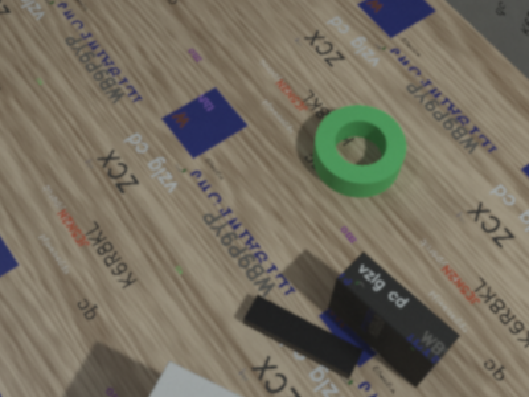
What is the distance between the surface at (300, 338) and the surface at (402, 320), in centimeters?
6

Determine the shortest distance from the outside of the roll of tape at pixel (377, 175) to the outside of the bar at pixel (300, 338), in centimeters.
9

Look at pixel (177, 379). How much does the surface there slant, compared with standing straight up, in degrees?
90

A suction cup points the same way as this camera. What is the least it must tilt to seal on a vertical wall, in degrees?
63

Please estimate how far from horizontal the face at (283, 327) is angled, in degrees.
0

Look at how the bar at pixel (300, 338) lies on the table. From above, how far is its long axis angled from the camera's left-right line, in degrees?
29

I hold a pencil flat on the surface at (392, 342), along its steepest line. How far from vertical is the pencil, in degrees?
0

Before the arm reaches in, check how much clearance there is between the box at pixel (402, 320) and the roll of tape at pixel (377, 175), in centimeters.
6

